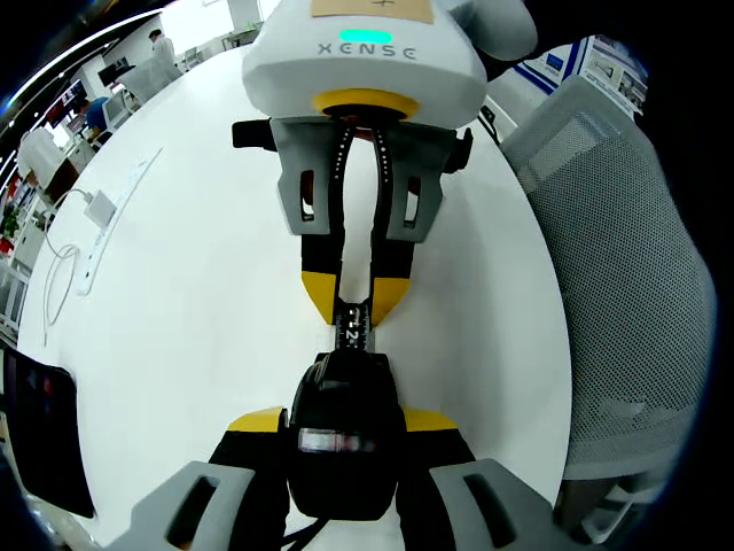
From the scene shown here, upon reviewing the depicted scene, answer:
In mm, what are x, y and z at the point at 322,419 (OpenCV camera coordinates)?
(-10, 44, 75)

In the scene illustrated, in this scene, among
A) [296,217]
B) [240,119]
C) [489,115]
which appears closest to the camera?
[296,217]

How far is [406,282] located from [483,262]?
0.332 feet

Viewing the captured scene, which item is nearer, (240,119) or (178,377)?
(178,377)

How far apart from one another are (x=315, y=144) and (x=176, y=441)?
23.8 centimetres

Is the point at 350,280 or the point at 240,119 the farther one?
the point at 240,119

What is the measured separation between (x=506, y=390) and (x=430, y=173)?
16.5cm

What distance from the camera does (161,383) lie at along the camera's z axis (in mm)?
153

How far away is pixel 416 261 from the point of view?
19.3cm

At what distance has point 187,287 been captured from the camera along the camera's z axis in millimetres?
186

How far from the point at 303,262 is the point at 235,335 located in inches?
3.43

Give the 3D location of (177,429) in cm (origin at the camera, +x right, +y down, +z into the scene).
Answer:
(-14.6, 11.6, 13.9)

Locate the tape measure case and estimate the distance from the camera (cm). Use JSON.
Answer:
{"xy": [345, 454], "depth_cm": 6.8}

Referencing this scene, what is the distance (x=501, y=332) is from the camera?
170 millimetres

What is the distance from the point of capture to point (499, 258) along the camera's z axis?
0.638 feet

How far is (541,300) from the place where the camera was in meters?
0.179

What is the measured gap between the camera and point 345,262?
0.193 m

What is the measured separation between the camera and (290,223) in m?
0.124
